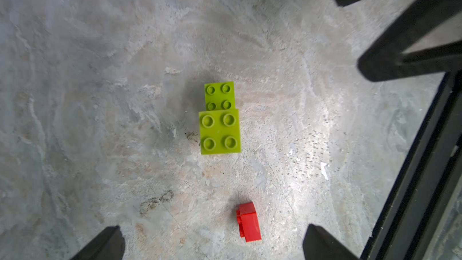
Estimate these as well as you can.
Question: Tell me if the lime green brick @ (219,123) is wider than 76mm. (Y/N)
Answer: N

